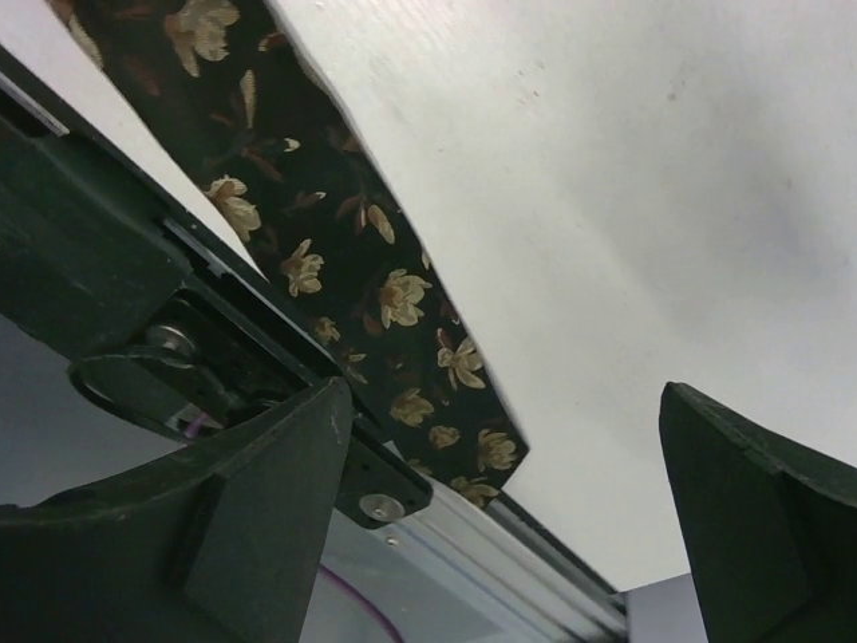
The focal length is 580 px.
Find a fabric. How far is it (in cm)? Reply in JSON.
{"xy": [198, 60], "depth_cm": 20.9}
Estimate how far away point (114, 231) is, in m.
0.30
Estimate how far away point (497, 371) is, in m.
0.31
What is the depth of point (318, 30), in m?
0.22
